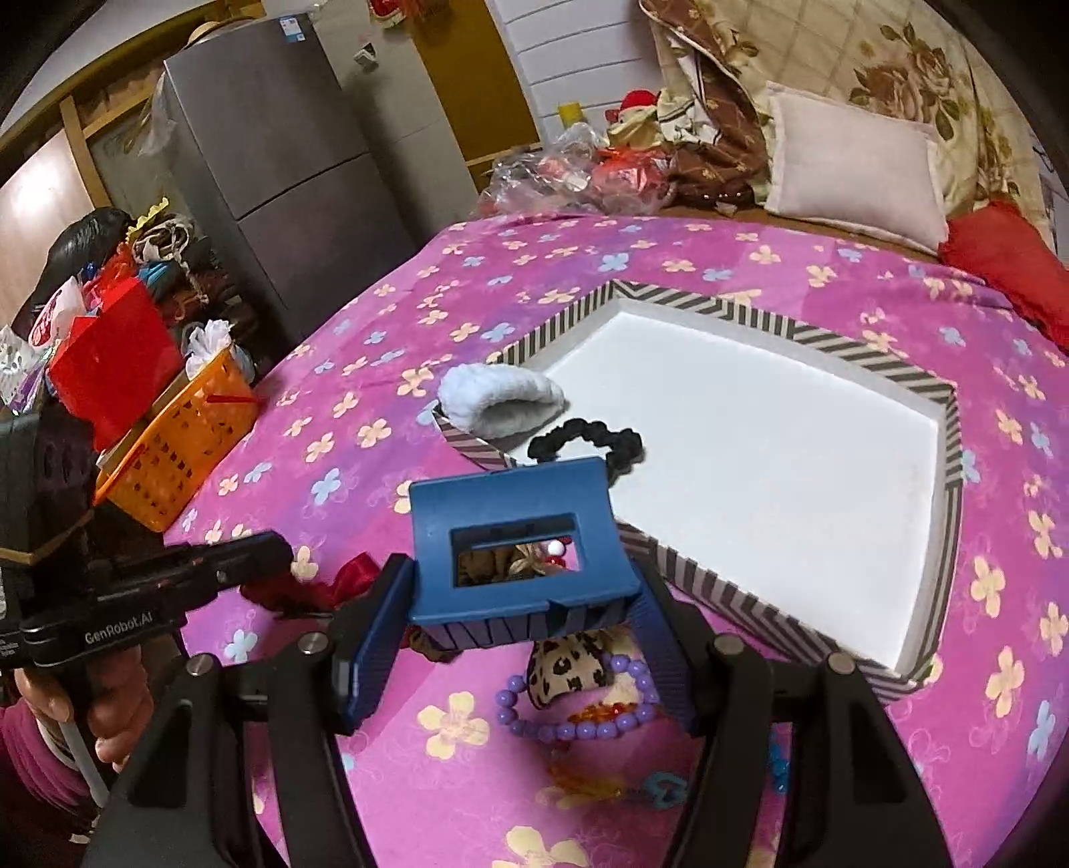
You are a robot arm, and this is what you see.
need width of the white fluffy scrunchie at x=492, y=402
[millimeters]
48
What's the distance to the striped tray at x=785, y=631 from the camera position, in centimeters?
13.1
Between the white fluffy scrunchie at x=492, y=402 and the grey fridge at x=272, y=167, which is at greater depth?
grey fridge
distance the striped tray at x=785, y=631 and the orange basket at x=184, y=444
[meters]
0.646
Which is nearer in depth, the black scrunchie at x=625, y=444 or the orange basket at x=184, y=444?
black scrunchie
